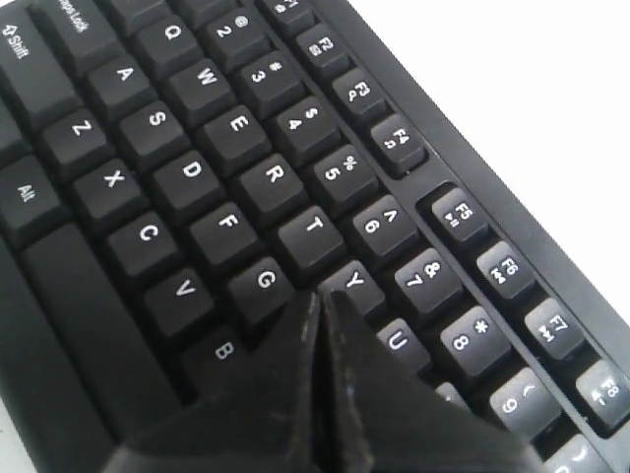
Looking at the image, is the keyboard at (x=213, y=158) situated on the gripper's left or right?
Confirmed: left.

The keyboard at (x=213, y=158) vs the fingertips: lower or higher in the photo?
In the photo, the keyboard at (x=213, y=158) appears higher than the fingertips.

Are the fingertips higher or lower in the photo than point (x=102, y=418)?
The fingertips are higher in the photo.

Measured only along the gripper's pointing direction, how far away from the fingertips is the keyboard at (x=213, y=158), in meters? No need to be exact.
The keyboard at (x=213, y=158) is 0.04 meters ahead.

